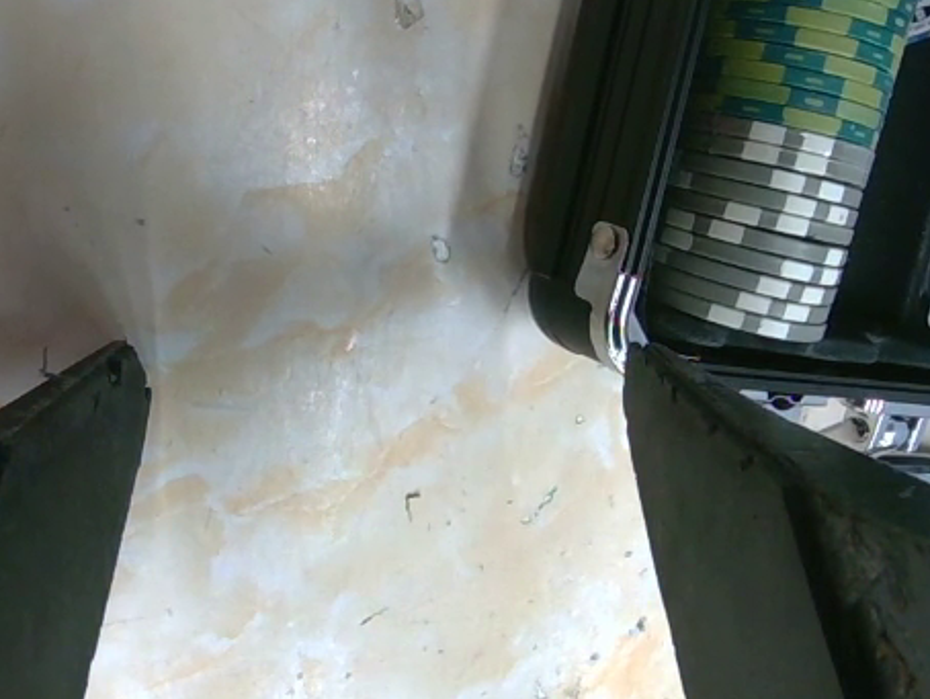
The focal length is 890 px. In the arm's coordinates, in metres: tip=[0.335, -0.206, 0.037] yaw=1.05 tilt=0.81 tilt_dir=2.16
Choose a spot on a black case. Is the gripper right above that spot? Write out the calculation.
Black case: at (607, 144)
Going straight down, the gripper lands at: (332, 335)
Gap right in the picture ≈ 0.046 m
Gap up in the picture ≈ 0.037 m
Picture right, in the arm's axes = (cos(yaw), sin(yaw)) = (cos(1.05), sin(1.05)) = (0.498, 0.867)
Picture up, in the arm's axes = (-sin(yaw), cos(yaw)) = (-0.867, 0.498)
Move = gap right × picture right + gap up × picture up = 0.046 × (0.498, 0.867) + 0.037 × (-0.867, 0.498) = (-0.009, 0.058) m
Goal = tip + move = (0.335, -0.206) + (-0.009, 0.058) = (0.326, -0.148) m
Distance to move = √((-0.009)² + 0.058²) = 0.059 m
Lined up (within 0.02 m)? 0.059 ≥ 0.02, so no
